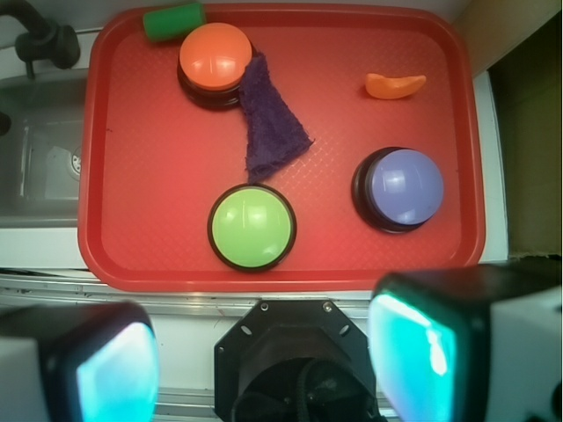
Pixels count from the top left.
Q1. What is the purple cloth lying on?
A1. The purple cloth is lying on the red tray.

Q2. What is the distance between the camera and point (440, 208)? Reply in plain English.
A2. The photo places point (440, 208) at a depth of 30.2 cm.

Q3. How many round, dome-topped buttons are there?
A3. Three buttons.

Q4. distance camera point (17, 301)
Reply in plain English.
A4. Seen from the camera, point (17, 301) lies at a depth of 28.3 cm.

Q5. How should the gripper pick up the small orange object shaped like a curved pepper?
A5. Close the fingers gently across its narrow middle and lift it straight up.

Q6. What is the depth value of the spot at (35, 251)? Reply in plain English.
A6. From the lens, the spot at (35, 251) is about 28.8 cm away.

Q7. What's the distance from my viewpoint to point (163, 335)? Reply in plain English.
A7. The photo places point (163, 335) at a depth of 28.4 cm.

